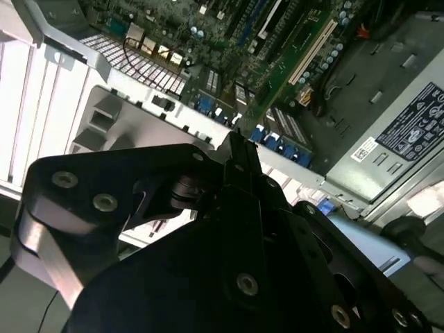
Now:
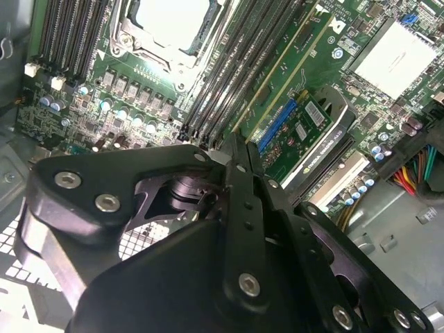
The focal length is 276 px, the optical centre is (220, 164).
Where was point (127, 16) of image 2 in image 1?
out of view
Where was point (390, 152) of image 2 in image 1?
[353, 15]
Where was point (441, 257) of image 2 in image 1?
[383, 64]
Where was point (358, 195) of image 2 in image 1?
[331, 60]
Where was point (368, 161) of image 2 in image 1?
[336, 23]
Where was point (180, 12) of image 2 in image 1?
out of view
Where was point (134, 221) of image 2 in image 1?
on the gripper
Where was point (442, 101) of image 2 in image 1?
out of view
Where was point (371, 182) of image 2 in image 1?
[341, 45]
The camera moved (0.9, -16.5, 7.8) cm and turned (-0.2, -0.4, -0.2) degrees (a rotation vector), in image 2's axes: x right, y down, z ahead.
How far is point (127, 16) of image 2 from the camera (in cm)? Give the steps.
Match in image 1: out of view, so can't triangulate
Estimated depth ≈ 19.5 cm
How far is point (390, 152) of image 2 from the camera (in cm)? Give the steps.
Match in image 1: (353, 15)
Lens distortion: small
Without the rotation = (353, 15) rotated by (0.2, 0.4, 0.2) degrees = (356, 14)
Shift in y = 14 − 152 = -138 px
Pixels from centre = 14 − 164 = -150 px
Depth = (focal length × move down − pixels from centre × move ahead) ÷ shift = (276 × (-16.5) − (-150) × 7.8) ÷ (-138) = (-4554 − (-1170)) ÷ (-138) = -3384 ÷ (-138) = 24.5 cm
